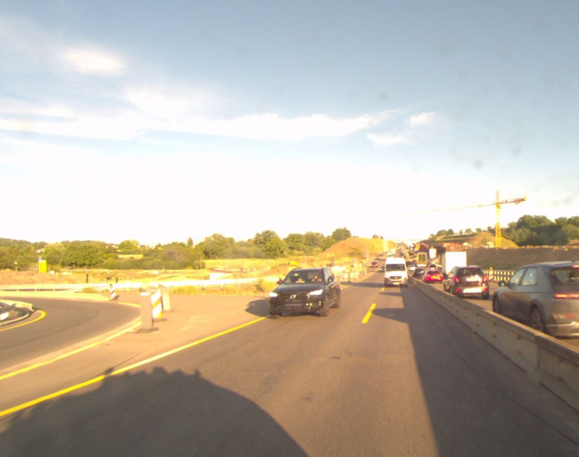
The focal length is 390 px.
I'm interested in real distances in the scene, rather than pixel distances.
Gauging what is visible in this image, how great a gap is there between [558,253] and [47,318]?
48.8 m

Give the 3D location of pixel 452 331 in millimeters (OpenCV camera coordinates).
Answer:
(4166, 2613, 9229)

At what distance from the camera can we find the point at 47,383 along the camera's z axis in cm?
765

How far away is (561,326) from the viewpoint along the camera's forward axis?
5.14 meters

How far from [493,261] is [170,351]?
67.7 m

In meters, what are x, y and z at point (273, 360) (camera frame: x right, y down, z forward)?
(-0.24, 2.56, 7.73)

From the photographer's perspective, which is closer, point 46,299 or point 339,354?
point 339,354

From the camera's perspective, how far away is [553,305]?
18.5 ft

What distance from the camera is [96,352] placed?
10.5m

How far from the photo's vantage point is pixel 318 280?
15.2 metres

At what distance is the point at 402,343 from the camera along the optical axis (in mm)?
8037

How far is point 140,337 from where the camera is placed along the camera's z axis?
1222 centimetres

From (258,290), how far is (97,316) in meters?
26.8

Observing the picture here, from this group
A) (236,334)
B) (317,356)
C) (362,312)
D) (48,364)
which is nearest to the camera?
(317,356)

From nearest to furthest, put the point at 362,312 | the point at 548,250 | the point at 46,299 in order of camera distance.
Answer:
the point at 362,312 < the point at 46,299 < the point at 548,250

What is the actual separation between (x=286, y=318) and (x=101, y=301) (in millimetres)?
25197

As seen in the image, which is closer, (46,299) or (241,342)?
(241,342)

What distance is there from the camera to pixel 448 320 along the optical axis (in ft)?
36.4

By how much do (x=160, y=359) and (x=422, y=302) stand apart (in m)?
12.4

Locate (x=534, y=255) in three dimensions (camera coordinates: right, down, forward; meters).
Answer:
(34.66, 3.36, 49.08)

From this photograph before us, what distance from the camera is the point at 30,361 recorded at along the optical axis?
10011 mm

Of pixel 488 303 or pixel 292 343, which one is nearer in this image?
pixel 292 343

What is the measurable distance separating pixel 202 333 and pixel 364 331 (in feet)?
16.0
